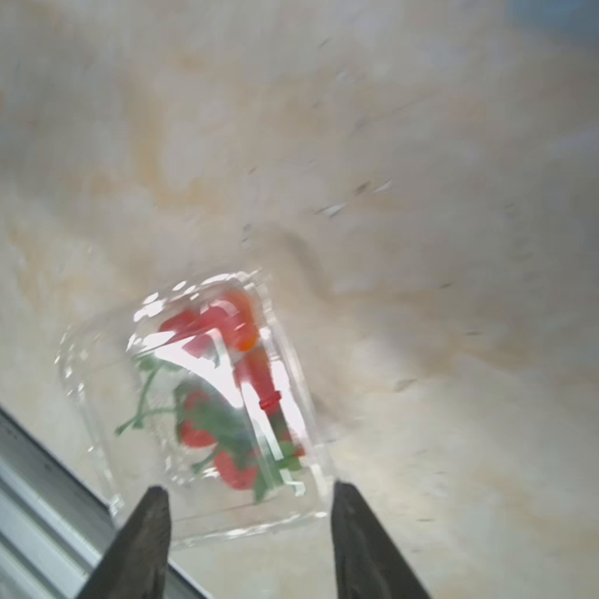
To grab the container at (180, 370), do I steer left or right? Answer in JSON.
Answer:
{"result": "left"}
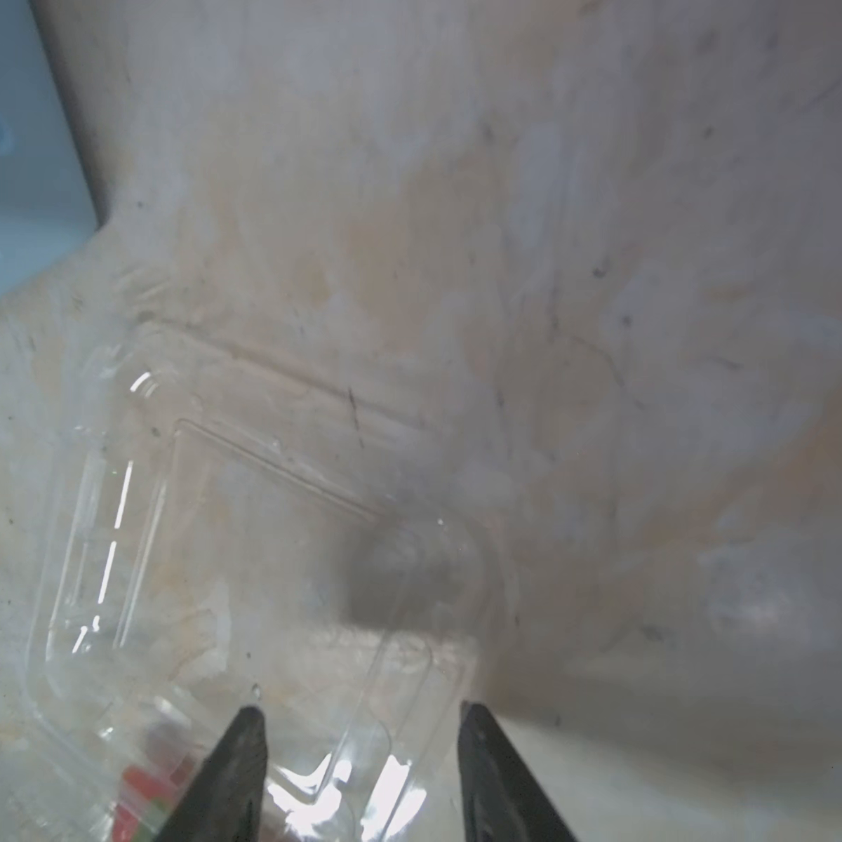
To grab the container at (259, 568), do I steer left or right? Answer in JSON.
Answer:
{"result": "left"}
